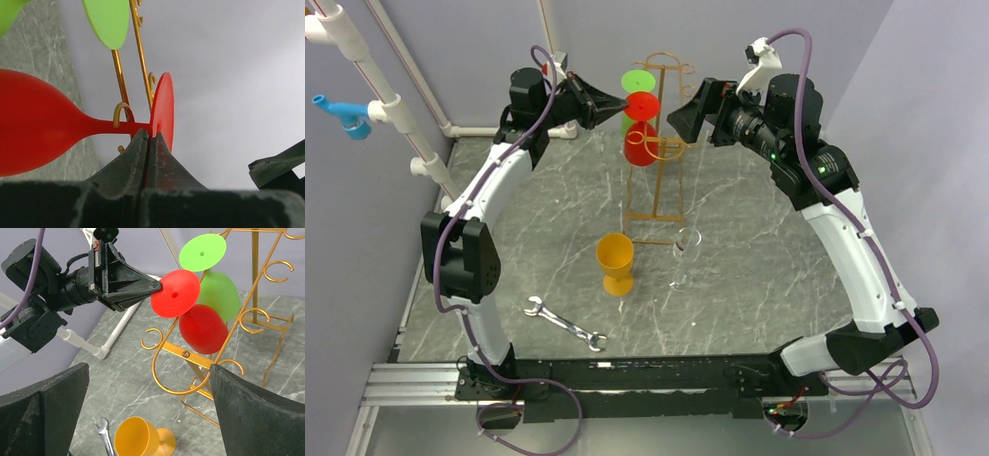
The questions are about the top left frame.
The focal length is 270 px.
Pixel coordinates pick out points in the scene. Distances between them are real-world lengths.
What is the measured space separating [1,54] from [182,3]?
0.44m

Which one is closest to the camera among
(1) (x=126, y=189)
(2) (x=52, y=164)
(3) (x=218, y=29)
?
(1) (x=126, y=189)

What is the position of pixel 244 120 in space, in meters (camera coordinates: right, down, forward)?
(0.266, 0.021, 0.782)

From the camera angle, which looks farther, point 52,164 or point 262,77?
point 262,77

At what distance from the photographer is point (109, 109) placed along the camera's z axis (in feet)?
2.76

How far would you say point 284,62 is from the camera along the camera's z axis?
27.72 inches

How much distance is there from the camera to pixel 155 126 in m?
0.14

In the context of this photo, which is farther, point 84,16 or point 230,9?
point 84,16

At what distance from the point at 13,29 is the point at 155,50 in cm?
35.3

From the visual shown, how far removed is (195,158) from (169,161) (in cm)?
77.7

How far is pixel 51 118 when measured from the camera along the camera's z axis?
0.17 meters

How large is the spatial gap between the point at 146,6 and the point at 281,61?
38.7 cm

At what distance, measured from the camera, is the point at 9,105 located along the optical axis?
0.569 feet

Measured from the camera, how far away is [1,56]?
1.715 ft

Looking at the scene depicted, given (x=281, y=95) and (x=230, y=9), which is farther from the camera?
(x=281, y=95)

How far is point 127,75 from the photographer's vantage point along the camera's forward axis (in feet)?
2.60

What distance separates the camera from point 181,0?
2.286 ft

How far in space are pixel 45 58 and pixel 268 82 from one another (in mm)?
581

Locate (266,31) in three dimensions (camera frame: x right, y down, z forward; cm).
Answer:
(29.7, -21.4, 68.5)

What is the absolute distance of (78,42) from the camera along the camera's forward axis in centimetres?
78.0

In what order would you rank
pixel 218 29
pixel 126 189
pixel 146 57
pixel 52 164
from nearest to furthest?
pixel 126 189 < pixel 52 164 < pixel 218 29 < pixel 146 57

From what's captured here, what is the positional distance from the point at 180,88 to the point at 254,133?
254mm

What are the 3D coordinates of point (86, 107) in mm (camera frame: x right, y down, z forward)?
(-196, -20, 822)
